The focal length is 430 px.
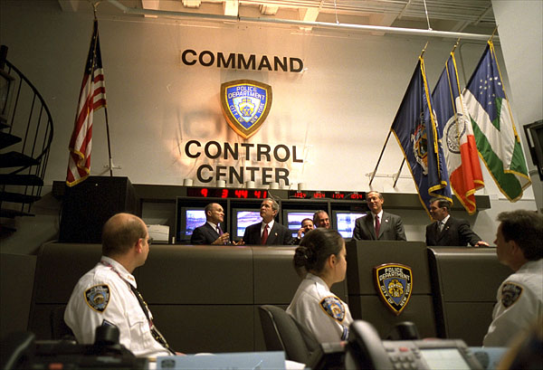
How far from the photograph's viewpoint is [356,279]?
143 inches

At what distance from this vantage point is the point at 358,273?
11.8 feet

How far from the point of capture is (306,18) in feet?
25.1

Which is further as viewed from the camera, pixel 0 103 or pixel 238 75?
pixel 238 75

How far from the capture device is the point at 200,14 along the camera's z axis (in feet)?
21.0

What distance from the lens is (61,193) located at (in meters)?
6.13

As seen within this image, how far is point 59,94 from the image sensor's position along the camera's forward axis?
6953mm

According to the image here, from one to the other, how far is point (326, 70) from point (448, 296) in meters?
5.20

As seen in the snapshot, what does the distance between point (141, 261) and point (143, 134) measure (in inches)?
202

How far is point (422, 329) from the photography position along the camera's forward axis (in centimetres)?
355

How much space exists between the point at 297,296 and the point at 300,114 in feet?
18.4

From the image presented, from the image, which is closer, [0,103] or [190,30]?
[0,103]

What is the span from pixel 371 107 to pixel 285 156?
1898 millimetres

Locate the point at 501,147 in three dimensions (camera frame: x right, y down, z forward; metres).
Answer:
(2.47, -0.40, 4.61)

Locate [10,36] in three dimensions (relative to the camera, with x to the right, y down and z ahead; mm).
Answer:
(-4296, -2442, 7082)

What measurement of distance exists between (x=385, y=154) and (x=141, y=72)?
442cm

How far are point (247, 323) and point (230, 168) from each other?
3.83 m

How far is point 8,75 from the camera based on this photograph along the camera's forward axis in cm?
534

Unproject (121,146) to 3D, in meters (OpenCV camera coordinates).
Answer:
(-2.39, -0.62, 6.87)

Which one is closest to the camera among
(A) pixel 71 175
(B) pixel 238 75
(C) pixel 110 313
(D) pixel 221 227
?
(C) pixel 110 313

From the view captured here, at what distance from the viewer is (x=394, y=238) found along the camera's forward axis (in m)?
5.28

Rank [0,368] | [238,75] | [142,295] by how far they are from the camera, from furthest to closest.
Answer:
[238,75] > [142,295] > [0,368]

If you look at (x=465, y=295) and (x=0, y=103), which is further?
(x=0, y=103)
